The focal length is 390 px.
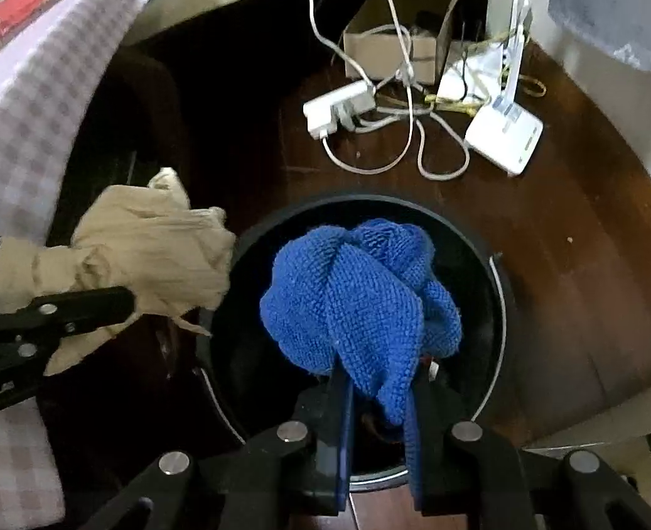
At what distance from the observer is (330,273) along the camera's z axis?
105mm

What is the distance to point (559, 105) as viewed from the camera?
608 mm

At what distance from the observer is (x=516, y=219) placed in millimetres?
542

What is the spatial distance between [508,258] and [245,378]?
407mm

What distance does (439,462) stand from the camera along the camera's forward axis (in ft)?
0.228

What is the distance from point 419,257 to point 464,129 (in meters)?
0.615

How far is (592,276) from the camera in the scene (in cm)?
47.2

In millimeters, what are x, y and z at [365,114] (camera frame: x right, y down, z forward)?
(72, -290, 701)

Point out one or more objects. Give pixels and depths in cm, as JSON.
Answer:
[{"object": "bunched blue towel", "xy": [358, 302], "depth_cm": 10.1}, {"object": "beige cloth", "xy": [150, 251], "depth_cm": 15.8}, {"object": "cardboard box", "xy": [391, 46], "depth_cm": 66.0}]

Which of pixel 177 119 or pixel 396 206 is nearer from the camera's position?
pixel 396 206

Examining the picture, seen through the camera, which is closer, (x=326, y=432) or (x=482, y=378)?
(x=326, y=432)

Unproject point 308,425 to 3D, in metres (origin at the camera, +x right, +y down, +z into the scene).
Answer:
(-0.005, 0.036, 0.083)

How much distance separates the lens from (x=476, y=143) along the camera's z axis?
1.869 ft

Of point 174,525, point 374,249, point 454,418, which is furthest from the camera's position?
point 374,249

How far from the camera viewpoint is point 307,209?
329mm

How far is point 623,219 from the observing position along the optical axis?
0.489 meters

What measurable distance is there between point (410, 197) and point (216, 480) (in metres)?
0.276

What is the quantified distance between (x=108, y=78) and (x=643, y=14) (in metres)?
0.727
